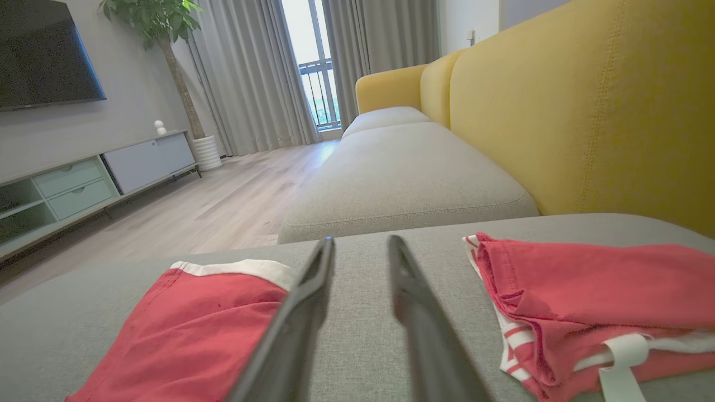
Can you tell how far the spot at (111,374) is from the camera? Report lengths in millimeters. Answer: 198 mm or so.
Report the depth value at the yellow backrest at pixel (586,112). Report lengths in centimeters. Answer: 42.9 cm.
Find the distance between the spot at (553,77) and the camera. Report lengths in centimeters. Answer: Estimated at 48.9 cm.
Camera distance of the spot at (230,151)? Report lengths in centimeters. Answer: 375.5 cm or so.
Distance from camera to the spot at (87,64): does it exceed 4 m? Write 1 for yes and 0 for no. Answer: 0
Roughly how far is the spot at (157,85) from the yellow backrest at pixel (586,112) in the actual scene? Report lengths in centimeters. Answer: Approximately 356.7 cm.
